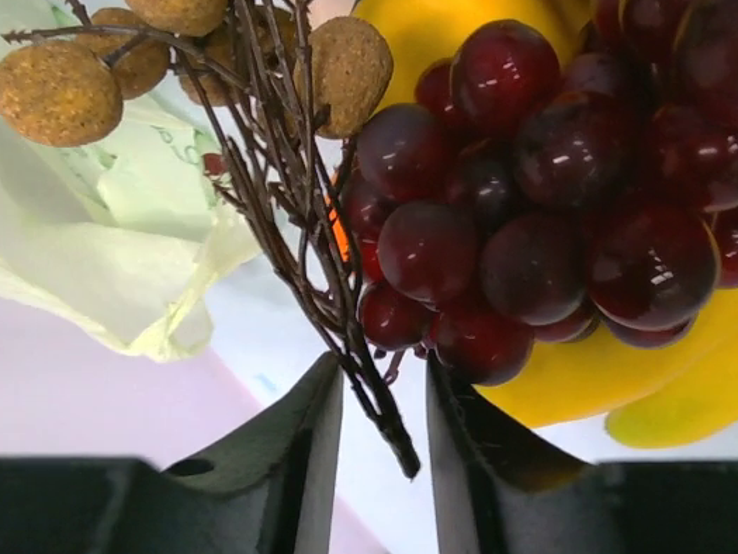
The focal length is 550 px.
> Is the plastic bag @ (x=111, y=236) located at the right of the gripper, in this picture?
no
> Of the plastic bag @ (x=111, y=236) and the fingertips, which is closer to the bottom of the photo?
the fingertips
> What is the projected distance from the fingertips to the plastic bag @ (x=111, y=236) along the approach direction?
approximately 25.5 centimeters
